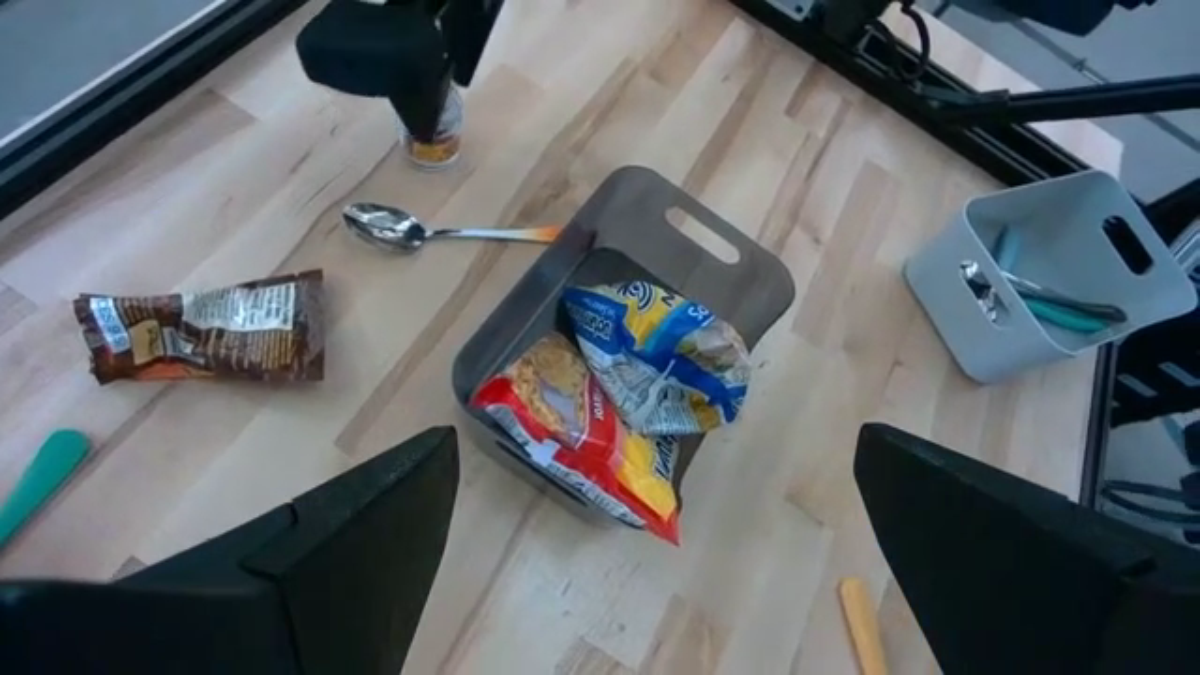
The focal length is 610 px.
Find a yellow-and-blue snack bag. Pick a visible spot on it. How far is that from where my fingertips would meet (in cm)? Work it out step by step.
Where the fingertips would meet: at (661, 449), depth ≈ 11.0 cm
Yellow-and-blue snack bag: at (664, 353), depth ≈ 31.6 cm
Forward = object depth - fingertip depth = 31.6 - 11.0 = 20.6 cm
Right of the fingertips ≈ 2.1 cm
Down from the fingertips ≈ -1.4 cm
Distance = sqrt(forward^2 + right^2 + down^2) = sqrt(20.6^2 + 2.1^2 + (-1.4)^2) = 20.8 cm
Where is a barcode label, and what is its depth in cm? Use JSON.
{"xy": [239, 310], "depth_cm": 34.7}
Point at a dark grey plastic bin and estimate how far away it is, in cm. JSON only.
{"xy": [619, 244], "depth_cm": 44.3}
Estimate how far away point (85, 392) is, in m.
0.325
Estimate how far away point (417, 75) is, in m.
0.285
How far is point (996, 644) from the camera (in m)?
0.075
